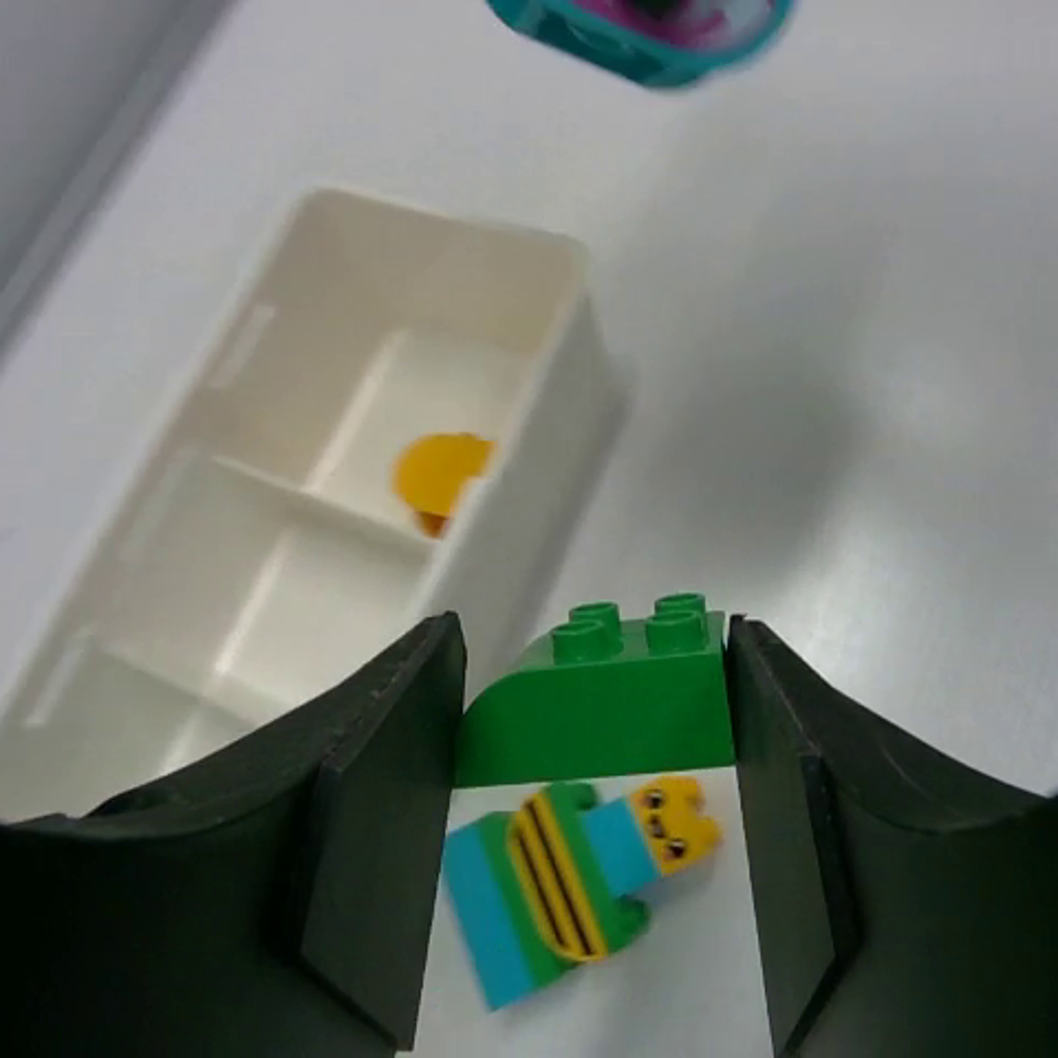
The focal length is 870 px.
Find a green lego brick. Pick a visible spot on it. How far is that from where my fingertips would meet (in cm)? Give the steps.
Where the fingertips would meet: pixel (595, 637), depth ≈ 14.9 cm
Green lego brick: pixel (609, 695), depth ≈ 13.4 cm
Forward = object depth − fingertip depth = 13.4 − 14.9 = -1.5 cm
Right of the fingertips ≈ 0.3 cm
Down from the fingertips ≈ 0.7 cm
Straight-line distance = √(forward² + right² + down²) = √((-1.5)² + 0.3² + 0.7²) = 1.7 cm
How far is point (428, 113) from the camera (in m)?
0.469
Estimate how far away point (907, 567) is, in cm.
34.7
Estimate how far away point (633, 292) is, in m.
0.410
